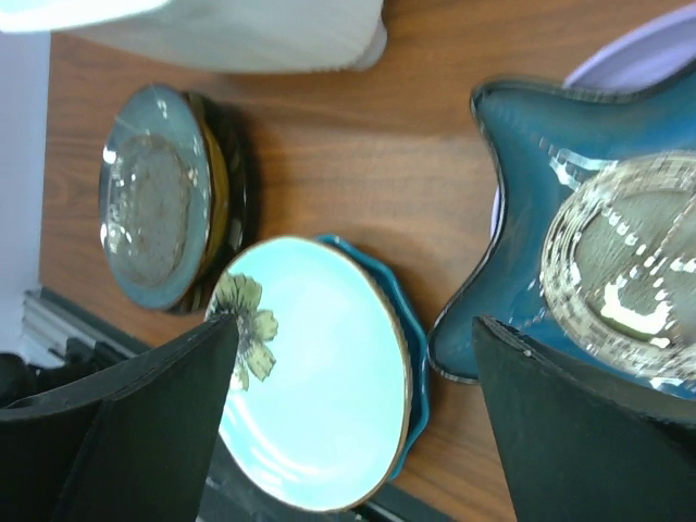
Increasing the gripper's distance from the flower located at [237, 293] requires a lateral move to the right.
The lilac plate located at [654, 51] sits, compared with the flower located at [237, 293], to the right in the photo.
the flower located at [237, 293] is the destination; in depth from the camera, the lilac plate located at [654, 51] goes farther
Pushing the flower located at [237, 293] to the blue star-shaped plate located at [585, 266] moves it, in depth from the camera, closer
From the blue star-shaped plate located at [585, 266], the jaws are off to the left as seen in the photo.
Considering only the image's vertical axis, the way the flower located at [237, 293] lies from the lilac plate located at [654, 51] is down.
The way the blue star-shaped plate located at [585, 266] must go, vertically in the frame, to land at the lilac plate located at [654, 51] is up.
